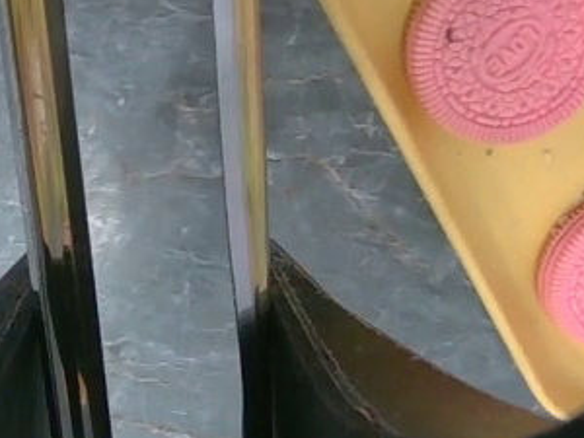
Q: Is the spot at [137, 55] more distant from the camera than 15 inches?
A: nope
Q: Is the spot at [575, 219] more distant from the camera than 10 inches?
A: nope
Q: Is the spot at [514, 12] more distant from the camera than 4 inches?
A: yep
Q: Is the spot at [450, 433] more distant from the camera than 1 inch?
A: yep
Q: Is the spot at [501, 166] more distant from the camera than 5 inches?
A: yep
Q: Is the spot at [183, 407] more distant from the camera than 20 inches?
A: nope
